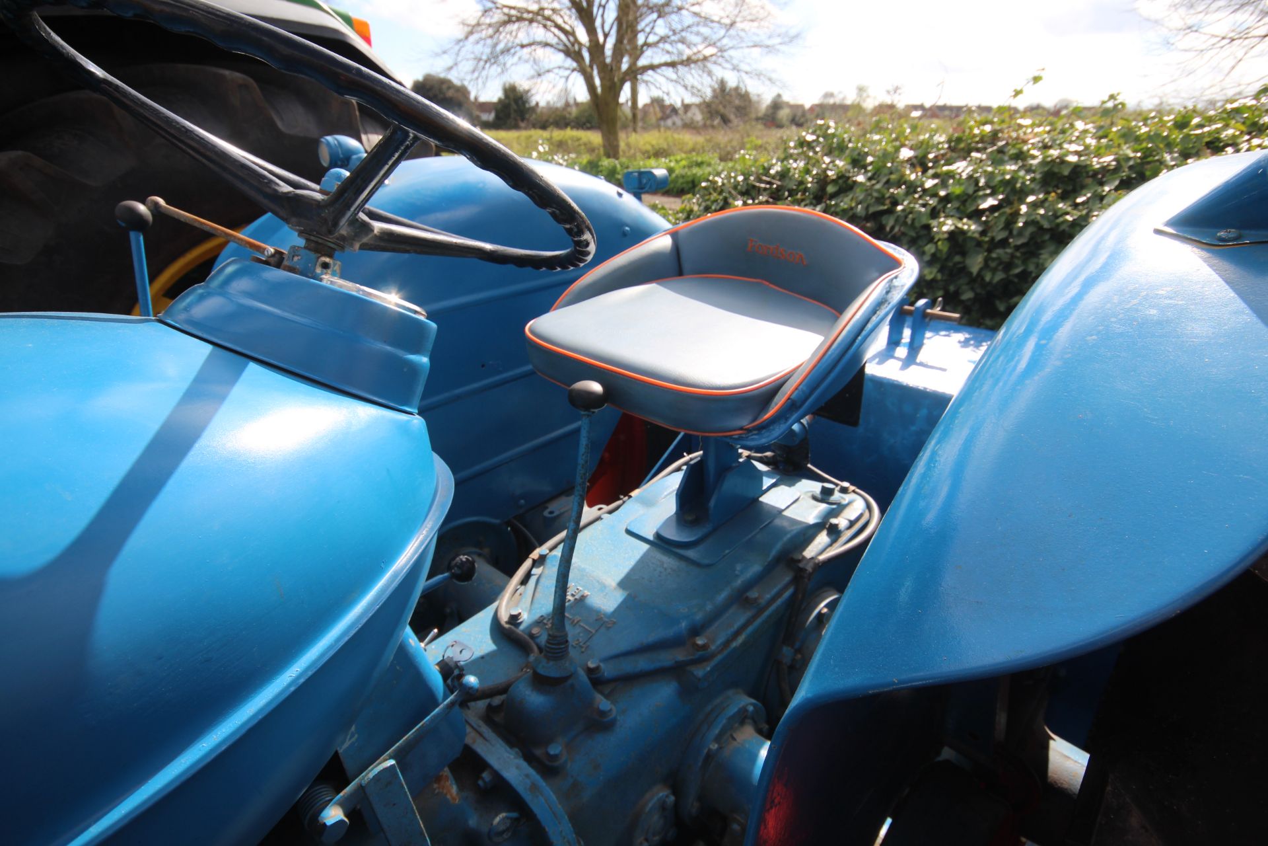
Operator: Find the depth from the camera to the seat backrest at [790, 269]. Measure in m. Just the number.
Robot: 1.106
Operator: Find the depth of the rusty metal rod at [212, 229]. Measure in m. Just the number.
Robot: 0.772
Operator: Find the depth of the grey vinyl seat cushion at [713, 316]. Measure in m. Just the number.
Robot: 1.022
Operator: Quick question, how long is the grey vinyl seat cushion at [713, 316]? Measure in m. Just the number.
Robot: 0.465
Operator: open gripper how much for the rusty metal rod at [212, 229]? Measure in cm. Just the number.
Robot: 0.9
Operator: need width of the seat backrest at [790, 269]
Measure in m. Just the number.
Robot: 0.372
